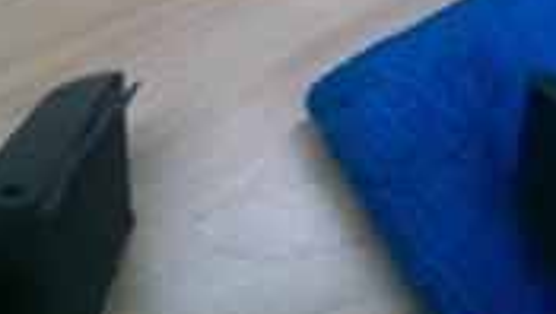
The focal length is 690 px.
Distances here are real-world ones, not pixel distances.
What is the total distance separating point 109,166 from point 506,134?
54mm

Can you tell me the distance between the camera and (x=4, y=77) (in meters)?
0.113

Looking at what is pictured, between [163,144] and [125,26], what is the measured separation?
0.023 m

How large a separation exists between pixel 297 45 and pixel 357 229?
3.4 centimetres

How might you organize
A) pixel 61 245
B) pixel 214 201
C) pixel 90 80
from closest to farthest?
pixel 61 245, pixel 90 80, pixel 214 201

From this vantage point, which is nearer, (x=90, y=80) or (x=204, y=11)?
(x=90, y=80)

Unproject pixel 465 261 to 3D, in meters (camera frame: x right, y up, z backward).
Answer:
(0.024, -0.013, -0.091)

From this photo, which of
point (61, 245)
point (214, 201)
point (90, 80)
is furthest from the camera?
point (214, 201)

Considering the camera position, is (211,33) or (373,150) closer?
(373,150)

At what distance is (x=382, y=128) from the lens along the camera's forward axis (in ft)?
0.309

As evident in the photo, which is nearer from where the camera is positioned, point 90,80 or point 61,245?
point 61,245

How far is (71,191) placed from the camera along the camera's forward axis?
70mm

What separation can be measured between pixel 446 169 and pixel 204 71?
45 mm

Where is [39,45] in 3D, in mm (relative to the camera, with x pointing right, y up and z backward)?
(-41, 19, -116)

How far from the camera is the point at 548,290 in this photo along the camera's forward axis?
90 millimetres

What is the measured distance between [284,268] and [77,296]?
0.040 m

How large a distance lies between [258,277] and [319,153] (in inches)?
0.87

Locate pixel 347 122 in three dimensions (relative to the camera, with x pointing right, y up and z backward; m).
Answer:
(0.009, 0.005, -0.095)

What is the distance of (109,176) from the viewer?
8.3 centimetres

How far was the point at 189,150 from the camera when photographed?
0.112 metres

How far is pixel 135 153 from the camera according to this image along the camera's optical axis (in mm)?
111

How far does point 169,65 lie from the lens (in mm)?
117

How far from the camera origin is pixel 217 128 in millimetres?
113
